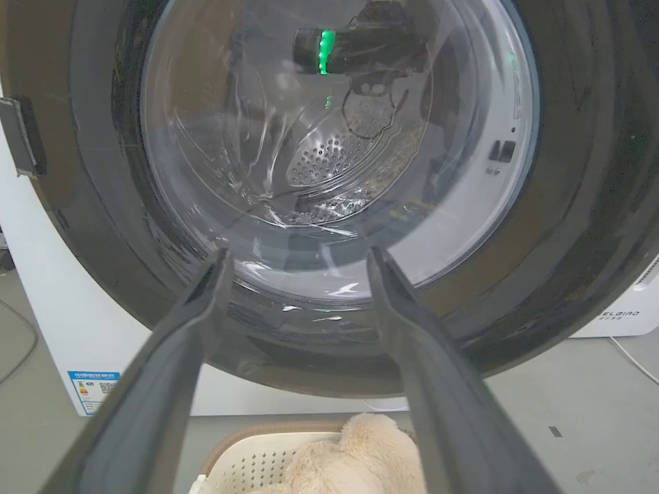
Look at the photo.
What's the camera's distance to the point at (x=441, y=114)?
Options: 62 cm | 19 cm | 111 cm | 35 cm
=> 35 cm
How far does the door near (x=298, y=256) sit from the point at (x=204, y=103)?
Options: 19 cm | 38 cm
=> 19 cm
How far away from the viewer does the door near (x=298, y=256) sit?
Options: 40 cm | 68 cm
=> 40 cm
